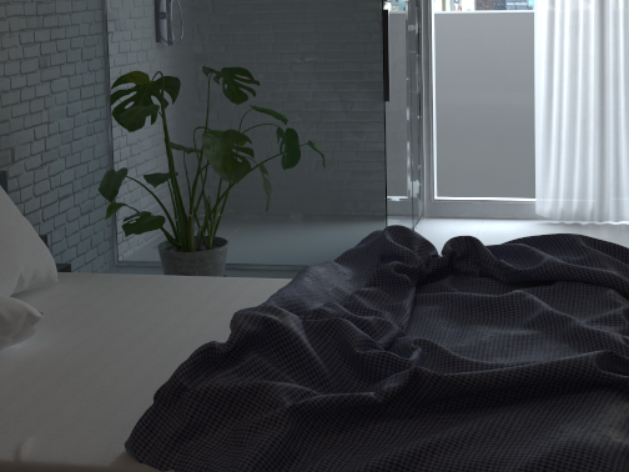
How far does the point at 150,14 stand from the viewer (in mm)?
5380

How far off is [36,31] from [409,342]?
2.76 metres

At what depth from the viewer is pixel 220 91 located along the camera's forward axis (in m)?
5.39

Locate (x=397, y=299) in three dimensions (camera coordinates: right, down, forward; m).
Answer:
(0.24, 0.18, 3.15)

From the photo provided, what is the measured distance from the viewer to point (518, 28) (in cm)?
619

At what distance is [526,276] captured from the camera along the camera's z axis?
3115 mm

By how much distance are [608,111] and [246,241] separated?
2.18 meters

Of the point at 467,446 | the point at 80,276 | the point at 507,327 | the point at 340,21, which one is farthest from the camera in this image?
the point at 340,21

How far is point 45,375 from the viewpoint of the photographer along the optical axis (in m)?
2.96

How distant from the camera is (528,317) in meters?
2.88

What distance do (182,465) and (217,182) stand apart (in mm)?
3220

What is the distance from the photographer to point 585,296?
9.78 ft

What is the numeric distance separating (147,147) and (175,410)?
324 centimetres

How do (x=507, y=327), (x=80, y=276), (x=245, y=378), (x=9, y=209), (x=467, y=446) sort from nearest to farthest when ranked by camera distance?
(x=467, y=446)
(x=245, y=378)
(x=507, y=327)
(x=9, y=209)
(x=80, y=276)

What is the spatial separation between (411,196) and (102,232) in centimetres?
167

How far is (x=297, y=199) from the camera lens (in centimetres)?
543

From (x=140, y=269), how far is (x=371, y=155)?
1.31 meters

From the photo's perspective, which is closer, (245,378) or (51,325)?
(245,378)

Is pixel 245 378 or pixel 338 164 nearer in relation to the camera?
pixel 245 378

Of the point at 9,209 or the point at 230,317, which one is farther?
the point at 9,209

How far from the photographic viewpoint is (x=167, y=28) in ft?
17.6

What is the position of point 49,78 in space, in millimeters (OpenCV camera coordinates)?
(-1177, -702, 4938)

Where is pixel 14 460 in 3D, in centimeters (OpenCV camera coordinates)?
(-63, 47, 247)
